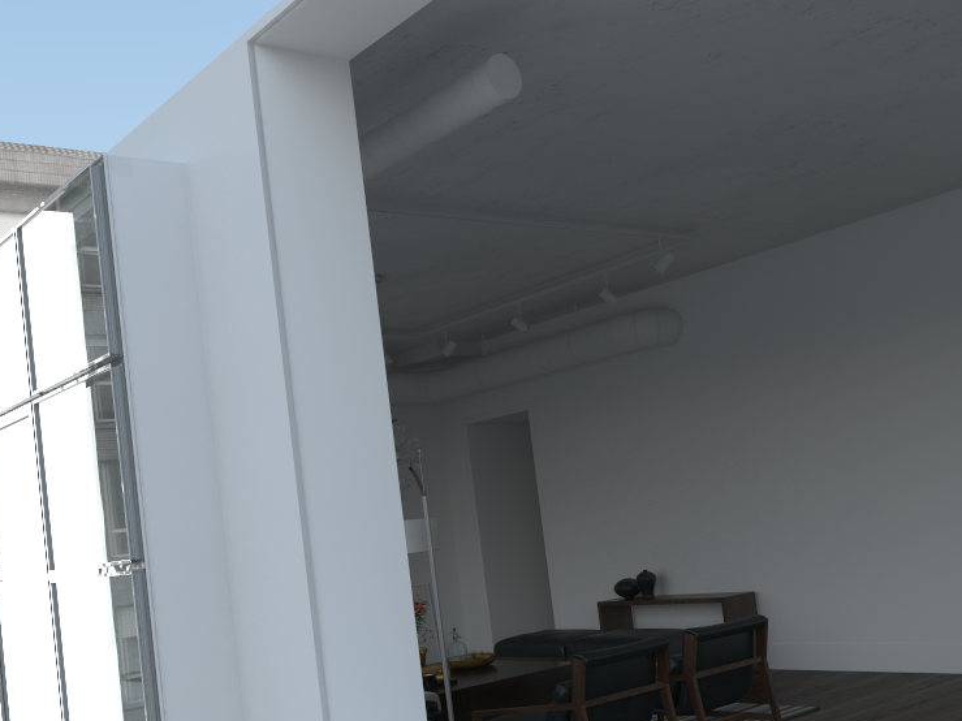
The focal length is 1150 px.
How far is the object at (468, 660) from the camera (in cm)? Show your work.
Edges: (448, 664), (496, 657)
True size ≈ 34.2 cm
Size in pixels = sqrt((496 - 448)^2 + (664 - 657)^2) = 49 px
Depth = focal length * true size / size in pixels = 1150 * 34.2 / 49 = 802.7 cm
